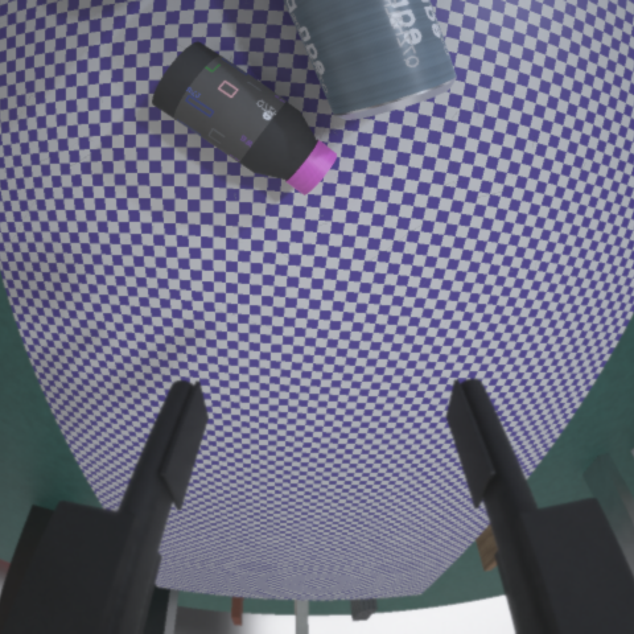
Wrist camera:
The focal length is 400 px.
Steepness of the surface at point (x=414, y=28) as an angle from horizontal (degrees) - 24°
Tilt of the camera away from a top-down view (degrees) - 34°
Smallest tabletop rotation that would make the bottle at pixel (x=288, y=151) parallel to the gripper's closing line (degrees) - 40°
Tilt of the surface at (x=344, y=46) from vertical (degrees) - 57°
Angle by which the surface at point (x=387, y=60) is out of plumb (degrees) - 84°
